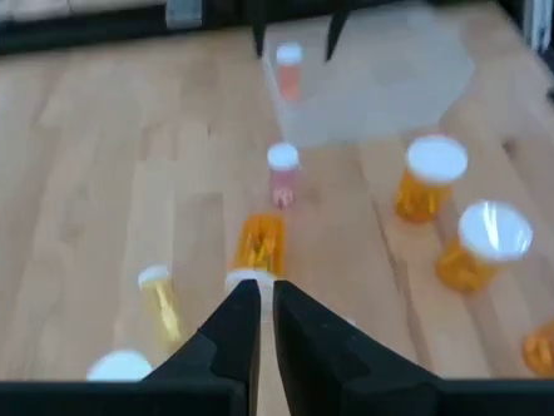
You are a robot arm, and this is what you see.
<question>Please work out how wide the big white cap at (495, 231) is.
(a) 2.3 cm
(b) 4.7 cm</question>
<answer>b</answer>
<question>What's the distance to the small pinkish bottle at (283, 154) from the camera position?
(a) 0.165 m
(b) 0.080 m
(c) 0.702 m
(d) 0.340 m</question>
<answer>d</answer>
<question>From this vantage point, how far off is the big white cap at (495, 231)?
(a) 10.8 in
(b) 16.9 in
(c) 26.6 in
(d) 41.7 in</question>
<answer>a</answer>
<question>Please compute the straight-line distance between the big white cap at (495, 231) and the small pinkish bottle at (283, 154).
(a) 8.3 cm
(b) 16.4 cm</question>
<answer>b</answer>
